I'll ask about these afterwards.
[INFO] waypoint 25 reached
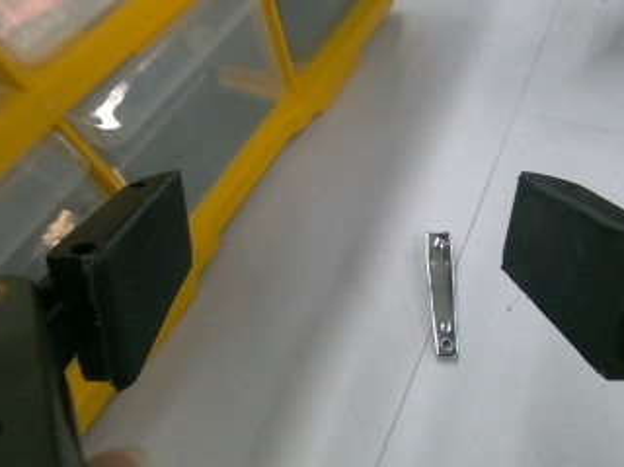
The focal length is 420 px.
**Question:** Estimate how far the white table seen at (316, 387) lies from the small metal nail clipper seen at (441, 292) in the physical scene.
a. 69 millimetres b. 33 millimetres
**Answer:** a.

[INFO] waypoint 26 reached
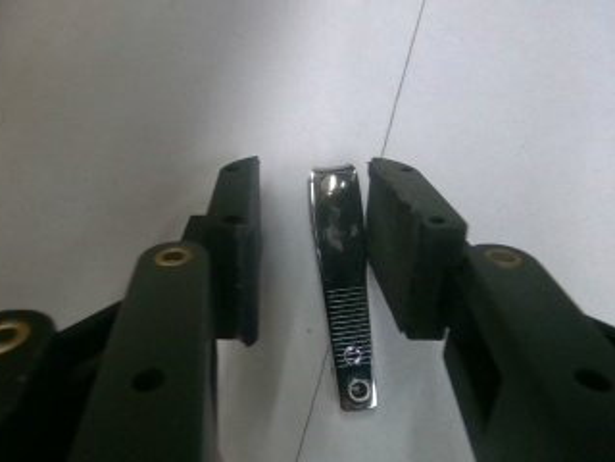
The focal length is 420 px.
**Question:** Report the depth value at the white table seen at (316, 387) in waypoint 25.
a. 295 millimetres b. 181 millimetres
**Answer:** b.

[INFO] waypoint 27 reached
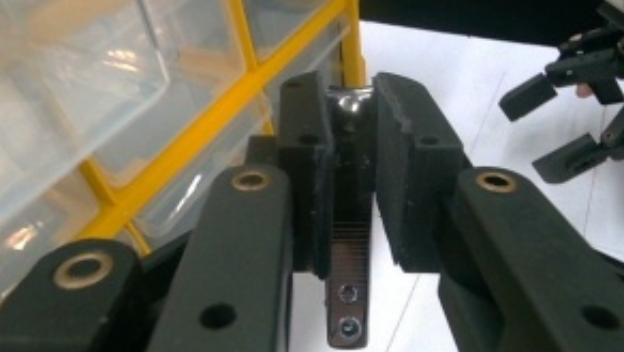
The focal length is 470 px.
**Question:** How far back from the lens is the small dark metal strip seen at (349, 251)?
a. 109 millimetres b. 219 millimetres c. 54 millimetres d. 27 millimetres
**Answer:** a.

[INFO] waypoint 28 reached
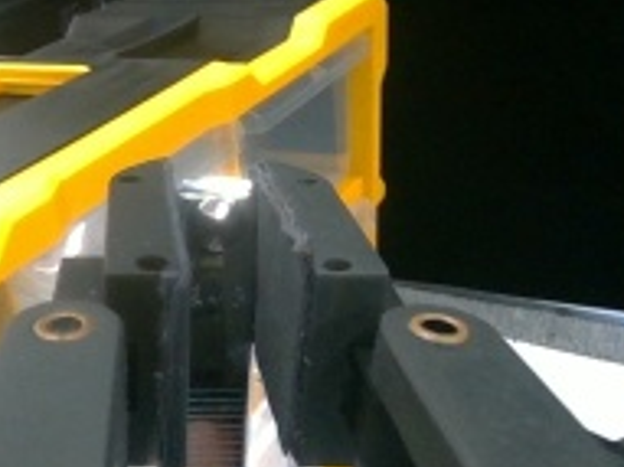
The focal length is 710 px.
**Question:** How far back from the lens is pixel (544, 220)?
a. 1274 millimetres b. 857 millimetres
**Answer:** a.

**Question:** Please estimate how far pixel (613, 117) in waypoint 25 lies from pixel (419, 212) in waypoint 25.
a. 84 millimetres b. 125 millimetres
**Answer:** b.

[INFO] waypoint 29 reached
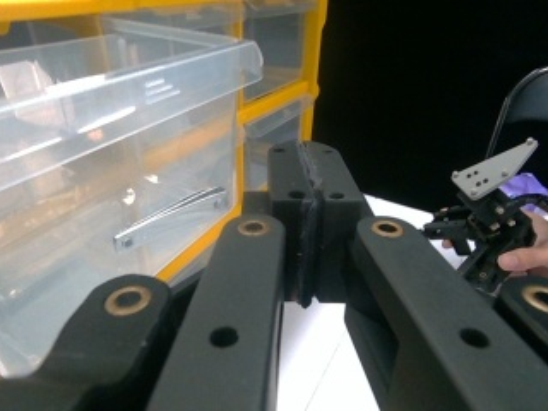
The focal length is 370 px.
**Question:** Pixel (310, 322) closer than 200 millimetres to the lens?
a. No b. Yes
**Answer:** a.

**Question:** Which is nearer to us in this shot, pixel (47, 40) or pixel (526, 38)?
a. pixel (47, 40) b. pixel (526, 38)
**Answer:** a.

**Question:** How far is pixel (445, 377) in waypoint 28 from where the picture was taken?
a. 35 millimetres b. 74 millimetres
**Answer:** b.

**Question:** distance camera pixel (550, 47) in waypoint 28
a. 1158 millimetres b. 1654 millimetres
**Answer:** a.

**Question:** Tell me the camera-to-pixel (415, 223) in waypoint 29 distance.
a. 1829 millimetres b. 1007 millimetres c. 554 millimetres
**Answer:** c.

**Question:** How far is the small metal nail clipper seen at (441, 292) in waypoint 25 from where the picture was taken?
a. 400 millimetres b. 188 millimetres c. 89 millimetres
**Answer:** b.

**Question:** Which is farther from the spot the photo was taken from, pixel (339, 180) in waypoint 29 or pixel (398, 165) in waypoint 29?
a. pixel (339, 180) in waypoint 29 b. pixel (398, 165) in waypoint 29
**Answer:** b.

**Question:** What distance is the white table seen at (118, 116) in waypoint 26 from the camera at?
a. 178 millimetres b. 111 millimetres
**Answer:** b.

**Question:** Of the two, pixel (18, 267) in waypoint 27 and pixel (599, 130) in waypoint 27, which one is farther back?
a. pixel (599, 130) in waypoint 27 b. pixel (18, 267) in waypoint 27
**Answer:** a.

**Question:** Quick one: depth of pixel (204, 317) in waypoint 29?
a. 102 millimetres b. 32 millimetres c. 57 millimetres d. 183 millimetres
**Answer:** c.

